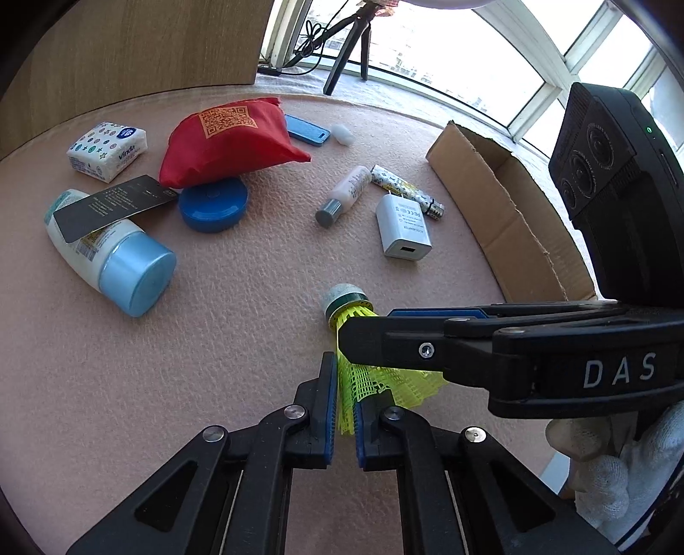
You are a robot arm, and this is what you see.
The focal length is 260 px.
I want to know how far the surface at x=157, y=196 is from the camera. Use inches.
5.6 in
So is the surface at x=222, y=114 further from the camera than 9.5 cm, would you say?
Yes
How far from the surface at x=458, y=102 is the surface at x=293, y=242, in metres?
0.775 m
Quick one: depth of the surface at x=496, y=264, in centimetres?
23.3 cm
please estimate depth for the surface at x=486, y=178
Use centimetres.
22.1 cm
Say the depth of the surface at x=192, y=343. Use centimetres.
12.3 cm
